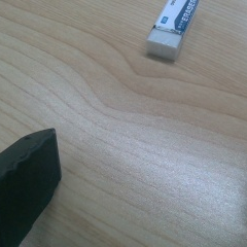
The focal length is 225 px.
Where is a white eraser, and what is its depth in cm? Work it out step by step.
Position in the image: (175, 25)
Opposite edges: (156, 20), (186, 32)
Size in pixels = √((186 - 156)² + (32 - 20)²) = 32 px
Physical size ≈ 1.8 cm
Depth = focal length × physical size / size in pixels = 225 × 1.8 / 32 = 12.7 cm
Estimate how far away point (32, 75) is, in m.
0.121
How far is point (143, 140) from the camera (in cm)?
10.4
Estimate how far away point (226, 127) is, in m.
0.107
